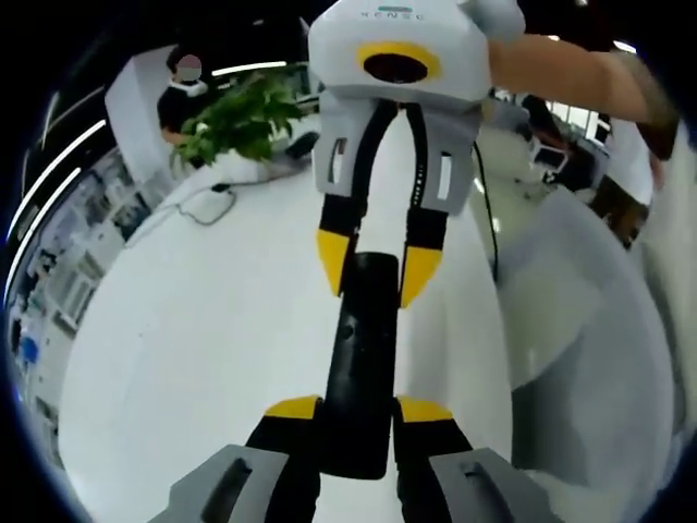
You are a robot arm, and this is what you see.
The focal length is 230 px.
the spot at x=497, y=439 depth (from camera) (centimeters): 16.5
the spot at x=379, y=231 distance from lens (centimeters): 37.9
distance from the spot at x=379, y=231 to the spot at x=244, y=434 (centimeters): 35.5
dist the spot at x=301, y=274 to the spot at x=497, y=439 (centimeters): 33.7
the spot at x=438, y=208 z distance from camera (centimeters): 11.7
